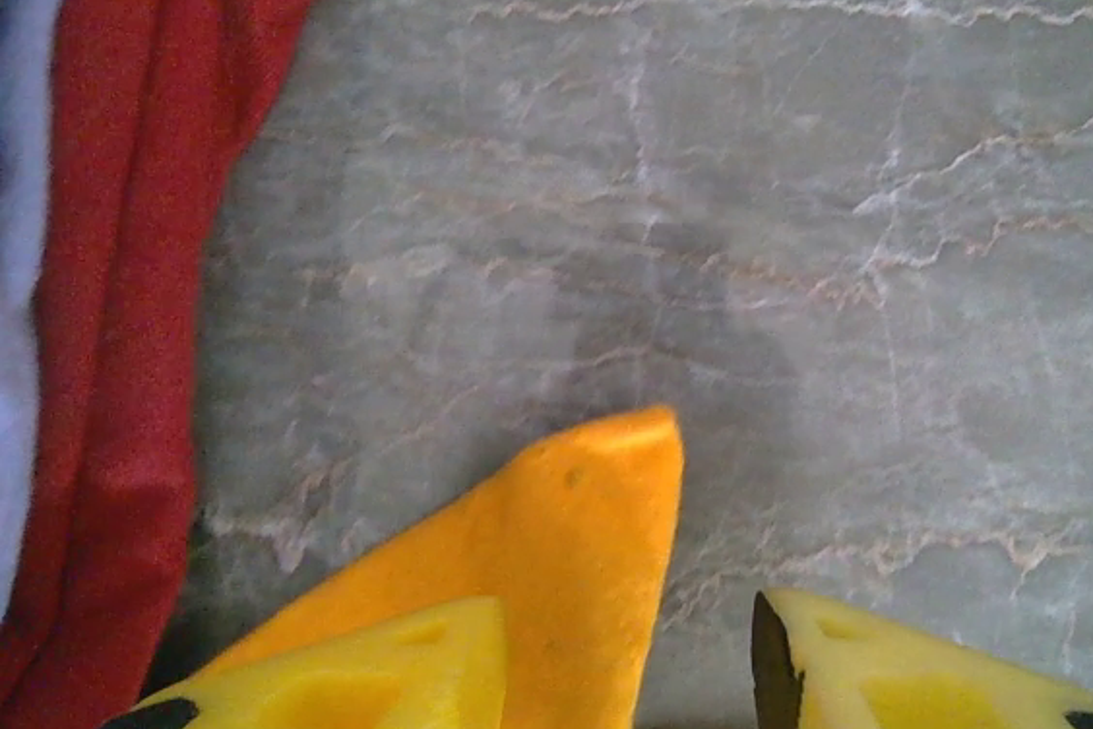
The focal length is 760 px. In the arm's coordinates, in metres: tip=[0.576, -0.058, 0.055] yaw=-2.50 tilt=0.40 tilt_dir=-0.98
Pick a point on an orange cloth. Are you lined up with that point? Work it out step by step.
Orange cloth: at (562, 536)
Going straight down, the gripper lands at: (619, 579)
Offset right in the image ≈ -0.007 m
Offset up in the image ≈ 0.007 m
Image right, in the arm's axes = (cos(yaw), sin(yaw)) = (cos(-2.50), sin(-2.50)) = (-0.801, -0.598)
Image up, in the arm's axes = (-sin(yaw), cos(yaw)) = (0.598, -0.801)
Move = offset right × image right + offset up × image up = -0.007 × (-0.801, -0.598) + 0.007 × (0.598, -0.801) = (0.010, -0.001) m
Goal = tip + move = (0.576, -0.058) + (0.010, -0.001) = (0.586, -0.059) m
Distance to move = √(0.010² + (-0.001)²) = 0.010 m
Lined up (within 0.02 m)? 0.010 < 0.02, so yes
